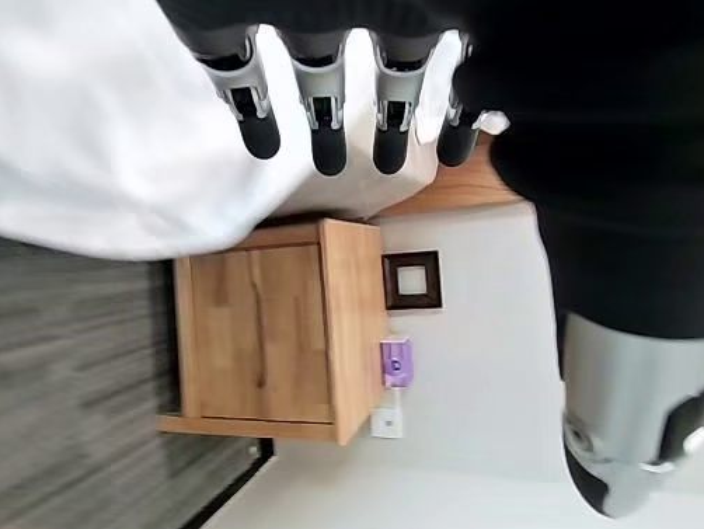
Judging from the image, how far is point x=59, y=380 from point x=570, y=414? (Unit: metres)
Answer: 0.840 metres or so.
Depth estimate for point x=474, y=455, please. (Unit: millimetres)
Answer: Roughly 1034 millimetres.
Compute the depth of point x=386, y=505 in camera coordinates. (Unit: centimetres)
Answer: About 96.6 centimetres.
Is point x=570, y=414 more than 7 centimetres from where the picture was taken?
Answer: Yes.
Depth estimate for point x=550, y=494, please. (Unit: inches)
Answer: The camera is 36.3 inches from point x=550, y=494.
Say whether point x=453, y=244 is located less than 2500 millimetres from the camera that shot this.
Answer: Yes.
